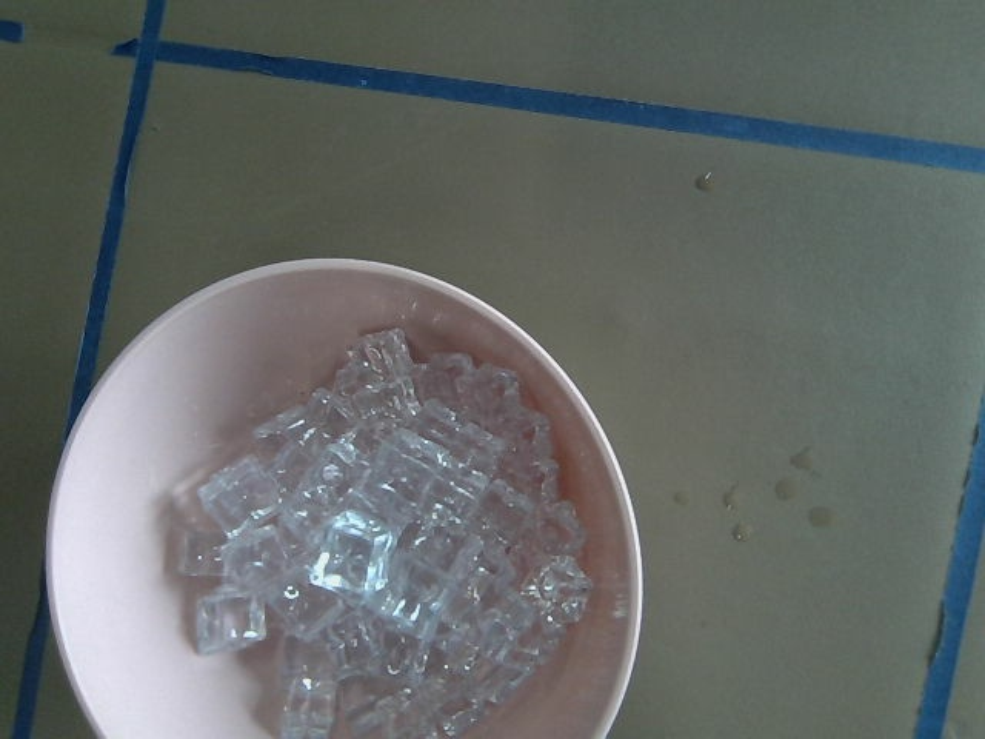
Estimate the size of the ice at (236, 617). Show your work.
True size ≈ 2.8 cm
Endpoints: (196, 622), (263, 615)
Apparent size = √((263 − 196)² + (622 − 615)²) = 67 px
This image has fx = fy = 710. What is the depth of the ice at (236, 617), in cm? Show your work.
Depth = focal length × true size ÷ apparent size = 710 × 2.8 ÷ 67 = 29.7 cm
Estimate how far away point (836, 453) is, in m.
0.297
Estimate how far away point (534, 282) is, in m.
0.317
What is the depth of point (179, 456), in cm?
29.0
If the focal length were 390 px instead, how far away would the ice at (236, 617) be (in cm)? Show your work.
Depth = focal length × true size ÷ apparent size = 390 × 2.8 ÷ 67 = 16.3 cm
